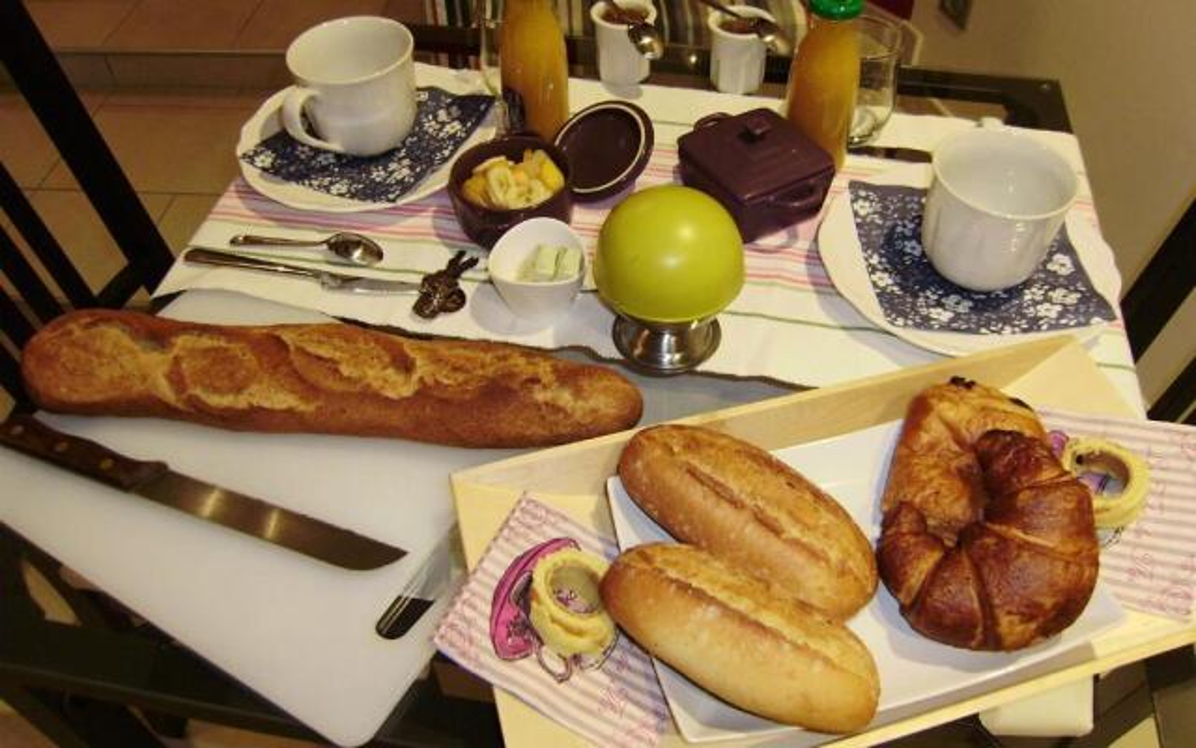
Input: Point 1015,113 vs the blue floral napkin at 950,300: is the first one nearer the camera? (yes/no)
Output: no
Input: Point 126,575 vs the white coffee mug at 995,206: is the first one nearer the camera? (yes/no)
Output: yes
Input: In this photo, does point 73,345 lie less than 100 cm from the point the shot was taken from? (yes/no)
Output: yes
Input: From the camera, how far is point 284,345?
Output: 83.1 cm
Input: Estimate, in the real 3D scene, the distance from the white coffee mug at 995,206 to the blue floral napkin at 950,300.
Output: 8.9 cm
